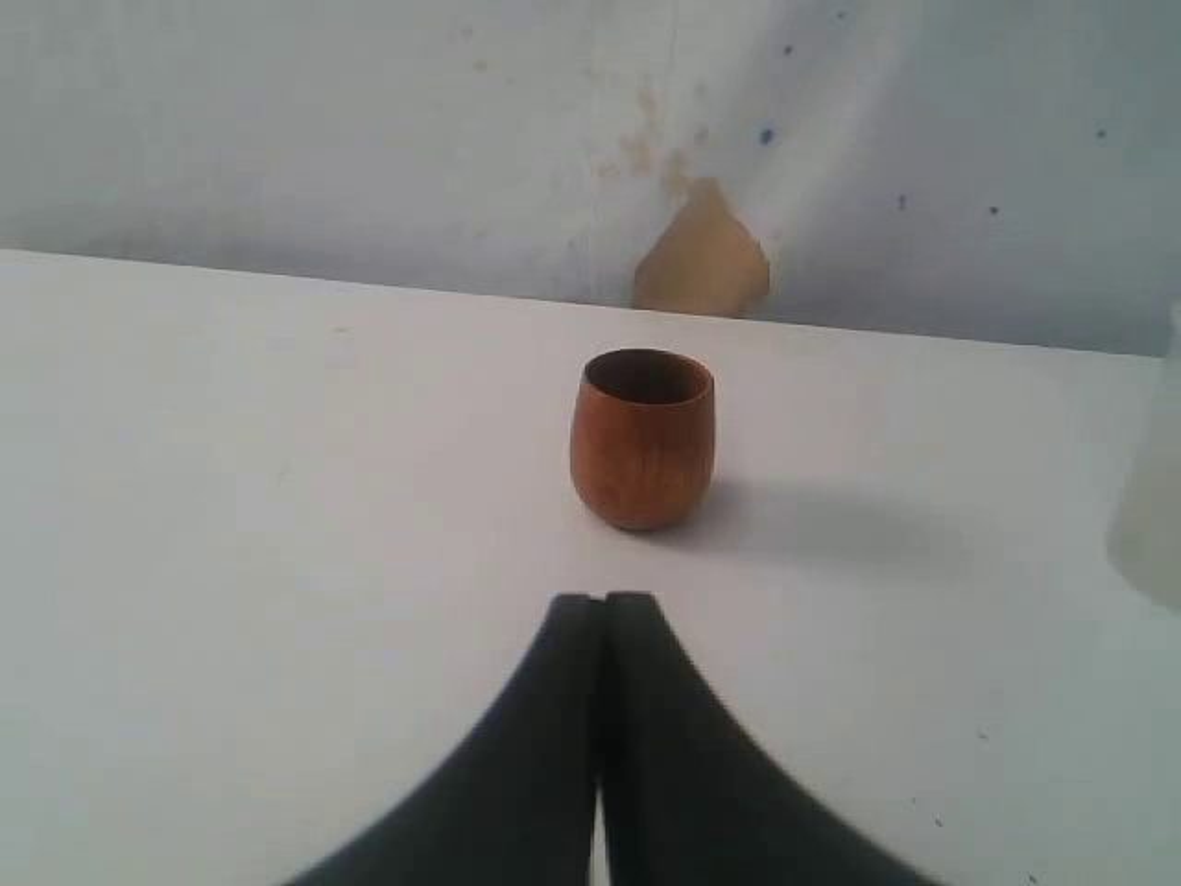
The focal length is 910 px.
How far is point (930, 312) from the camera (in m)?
0.739
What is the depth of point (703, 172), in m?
0.705
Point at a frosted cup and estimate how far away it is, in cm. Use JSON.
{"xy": [1146, 530], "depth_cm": 43.7}
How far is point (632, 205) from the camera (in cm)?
72.4
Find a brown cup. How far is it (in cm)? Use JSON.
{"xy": [641, 434], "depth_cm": 42.2}
